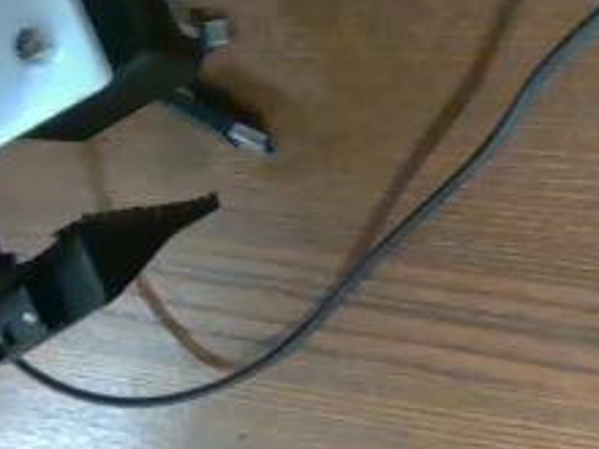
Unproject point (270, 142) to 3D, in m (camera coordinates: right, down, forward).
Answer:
(-0.009, -0.027, 0.308)

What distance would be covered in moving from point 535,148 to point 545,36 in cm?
3.3

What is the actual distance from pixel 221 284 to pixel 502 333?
0.107 meters

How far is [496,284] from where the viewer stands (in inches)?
11.01

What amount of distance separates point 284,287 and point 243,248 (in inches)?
0.81

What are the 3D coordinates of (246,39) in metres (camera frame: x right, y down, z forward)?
(-0.017, -0.062, 0.307)

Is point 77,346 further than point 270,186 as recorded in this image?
Yes

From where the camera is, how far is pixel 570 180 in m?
0.263

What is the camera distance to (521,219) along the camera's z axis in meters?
0.272

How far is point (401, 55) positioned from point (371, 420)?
0.127m

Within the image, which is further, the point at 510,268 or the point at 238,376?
the point at 238,376

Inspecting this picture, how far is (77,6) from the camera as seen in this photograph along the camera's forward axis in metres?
0.181

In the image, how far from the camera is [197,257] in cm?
33.4

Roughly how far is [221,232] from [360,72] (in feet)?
0.262

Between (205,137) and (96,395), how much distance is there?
123 mm

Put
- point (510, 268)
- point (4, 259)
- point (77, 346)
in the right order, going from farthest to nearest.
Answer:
point (77, 346) > point (510, 268) > point (4, 259)

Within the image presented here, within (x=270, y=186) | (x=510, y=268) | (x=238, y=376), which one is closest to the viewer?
(x=510, y=268)

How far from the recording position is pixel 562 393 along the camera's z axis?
276 mm

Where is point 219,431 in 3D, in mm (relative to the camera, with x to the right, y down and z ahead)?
(-30, 81, 344)

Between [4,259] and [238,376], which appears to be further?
[238,376]

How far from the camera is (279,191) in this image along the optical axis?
312 mm

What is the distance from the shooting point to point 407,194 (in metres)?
0.289

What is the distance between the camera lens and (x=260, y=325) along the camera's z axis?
0.326 meters
